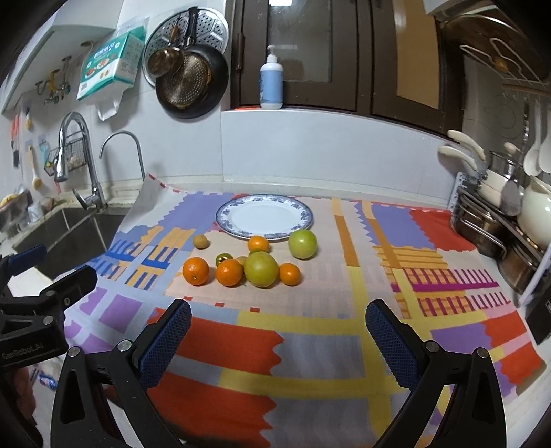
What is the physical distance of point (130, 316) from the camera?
0.768 ft

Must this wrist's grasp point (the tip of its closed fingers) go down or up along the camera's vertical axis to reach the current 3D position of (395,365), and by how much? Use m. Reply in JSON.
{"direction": "down", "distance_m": 0.019}

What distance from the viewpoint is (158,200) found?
559 millimetres

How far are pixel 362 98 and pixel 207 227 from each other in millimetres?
541

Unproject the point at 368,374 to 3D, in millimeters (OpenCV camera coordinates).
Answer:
(101, 153, 185)

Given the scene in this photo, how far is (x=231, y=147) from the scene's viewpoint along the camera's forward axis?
53.6cm

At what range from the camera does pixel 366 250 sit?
39.0 cm

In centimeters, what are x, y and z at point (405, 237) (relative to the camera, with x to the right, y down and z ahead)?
(29.8, 0.1, 43.4)

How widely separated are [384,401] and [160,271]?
37.5 centimetres

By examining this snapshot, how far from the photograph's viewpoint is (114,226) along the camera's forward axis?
0.50 m

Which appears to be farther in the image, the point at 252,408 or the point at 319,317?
the point at 319,317

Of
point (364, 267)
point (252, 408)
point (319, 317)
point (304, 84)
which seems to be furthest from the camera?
point (304, 84)

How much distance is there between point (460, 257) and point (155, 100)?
93.0 cm

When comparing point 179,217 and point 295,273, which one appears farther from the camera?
point 179,217

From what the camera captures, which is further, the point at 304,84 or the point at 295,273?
the point at 304,84

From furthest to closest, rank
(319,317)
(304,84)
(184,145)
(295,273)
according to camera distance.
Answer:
1. (184,145)
2. (304,84)
3. (295,273)
4. (319,317)

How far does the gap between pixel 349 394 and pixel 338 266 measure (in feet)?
0.71

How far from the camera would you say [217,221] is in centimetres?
44.3

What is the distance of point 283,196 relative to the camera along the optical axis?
566mm

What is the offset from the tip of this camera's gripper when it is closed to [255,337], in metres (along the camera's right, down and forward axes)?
(-0.029, 0.083, 0.103)

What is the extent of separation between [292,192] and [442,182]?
477mm

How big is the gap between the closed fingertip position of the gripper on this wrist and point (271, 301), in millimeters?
164

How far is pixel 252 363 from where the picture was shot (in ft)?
0.66

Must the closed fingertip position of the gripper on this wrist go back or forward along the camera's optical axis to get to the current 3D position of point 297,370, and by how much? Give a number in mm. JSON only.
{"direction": "forward", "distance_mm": 66}

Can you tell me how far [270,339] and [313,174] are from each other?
448 millimetres

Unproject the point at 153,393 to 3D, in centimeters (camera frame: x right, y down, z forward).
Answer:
(-13.4, 16.7, 15.0)

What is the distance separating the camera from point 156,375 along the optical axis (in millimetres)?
63
